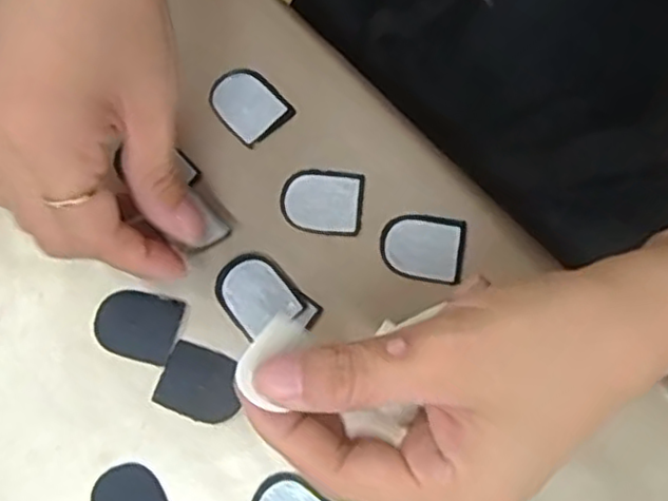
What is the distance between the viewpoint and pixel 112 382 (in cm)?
28.4

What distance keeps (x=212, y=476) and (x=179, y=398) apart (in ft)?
0.108

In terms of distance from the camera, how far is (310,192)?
305 mm

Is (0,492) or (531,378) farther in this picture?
(0,492)

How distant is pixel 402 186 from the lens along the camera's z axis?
0.312 metres

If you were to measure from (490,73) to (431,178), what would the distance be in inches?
4.88

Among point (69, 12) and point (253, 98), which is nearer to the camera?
point (69, 12)

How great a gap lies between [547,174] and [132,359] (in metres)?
0.247

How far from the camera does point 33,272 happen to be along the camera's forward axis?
0.962 ft

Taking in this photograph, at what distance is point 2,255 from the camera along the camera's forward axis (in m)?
0.295

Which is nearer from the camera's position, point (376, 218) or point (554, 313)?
point (554, 313)

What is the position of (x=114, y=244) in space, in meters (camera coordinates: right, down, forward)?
(-0.075, -0.002, 0.242)

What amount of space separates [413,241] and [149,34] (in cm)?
13.2

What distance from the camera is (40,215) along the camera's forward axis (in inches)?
9.53

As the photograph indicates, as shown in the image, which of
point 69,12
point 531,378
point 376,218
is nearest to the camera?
point 531,378

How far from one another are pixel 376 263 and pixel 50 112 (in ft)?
0.464

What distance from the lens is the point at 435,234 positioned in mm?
301

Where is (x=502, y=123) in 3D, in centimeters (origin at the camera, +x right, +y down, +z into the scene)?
(9.5, -7.1, 41.2)

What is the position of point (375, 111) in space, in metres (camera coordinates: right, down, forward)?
(0.018, -0.063, 0.326)

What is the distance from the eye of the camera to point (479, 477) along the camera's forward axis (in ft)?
0.634

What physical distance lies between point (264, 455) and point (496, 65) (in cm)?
25.0

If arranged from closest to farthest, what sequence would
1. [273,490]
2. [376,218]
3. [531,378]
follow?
[531,378], [273,490], [376,218]

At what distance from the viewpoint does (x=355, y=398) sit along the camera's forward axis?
0.663 ft
